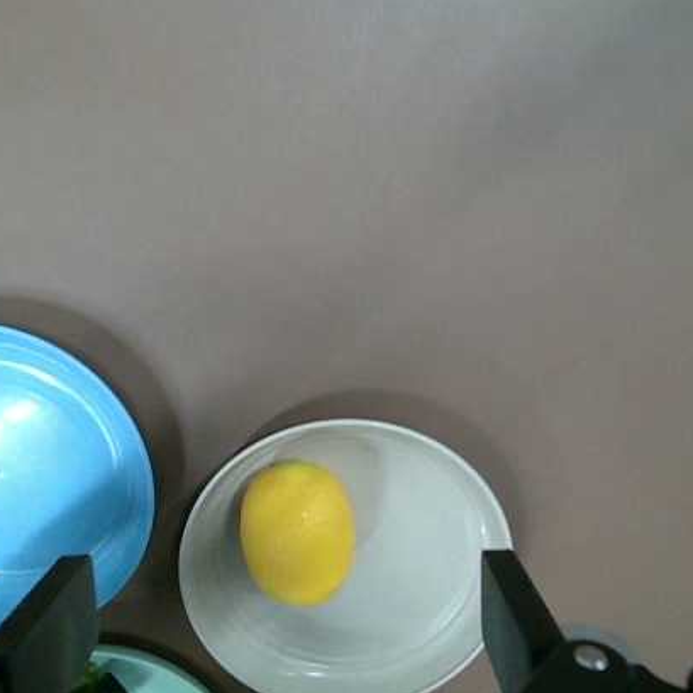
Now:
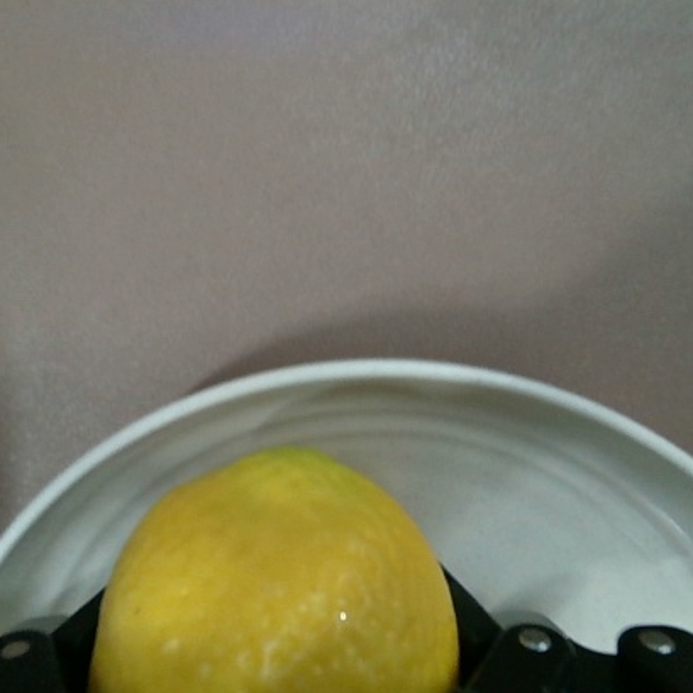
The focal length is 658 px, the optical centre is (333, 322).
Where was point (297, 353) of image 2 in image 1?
[305, 413]
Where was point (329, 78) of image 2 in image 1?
[313, 316]
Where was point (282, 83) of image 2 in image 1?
[295, 318]
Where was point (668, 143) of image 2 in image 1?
[437, 335]
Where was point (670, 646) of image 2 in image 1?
on the gripper
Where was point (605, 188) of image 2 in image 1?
[415, 352]
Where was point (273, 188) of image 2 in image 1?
[293, 355]
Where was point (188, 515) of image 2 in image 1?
[276, 477]
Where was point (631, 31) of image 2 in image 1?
[422, 297]
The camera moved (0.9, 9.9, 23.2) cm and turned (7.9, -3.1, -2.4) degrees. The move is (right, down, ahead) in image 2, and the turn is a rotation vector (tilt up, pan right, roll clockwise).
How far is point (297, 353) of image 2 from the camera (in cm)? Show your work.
In image 1: (305, 413)
Lens distortion: small
With the camera's turn undone = (305, 413) rotated by (-7.9, 3.1, 2.4) degrees = (335, 507)
Shift in y = 507 - 353 = 154 px
Pixels from centre = 507 - 322 = 185 px
Depth = (focal length · move down - pixels from centre · move ahead) / shift = (658 · 9.9 - 185 · 23.2) / 154 = (6514.2 - 4292) / 154 = 2222.2 / 154 = 14.4 cm
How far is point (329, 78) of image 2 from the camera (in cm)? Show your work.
In image 1: (313, 316)
Lens distortion: small
With the camera's turn undone = (313, 316) rotated by (-7.9, 3.1, 2.4) degrees = (347, 407)
Shift in y = 407 - 78 = 329 px
Pixels from centre = 407 - 322 = 85 px
Depth = (focal length · move down - pixels from centre · move ahead) / shift = (658 · 9.9 - 85 · 23.2) / 329 = (6514.2 - 1972) / 329 = 4542.2 / 329 = 13.8 cm
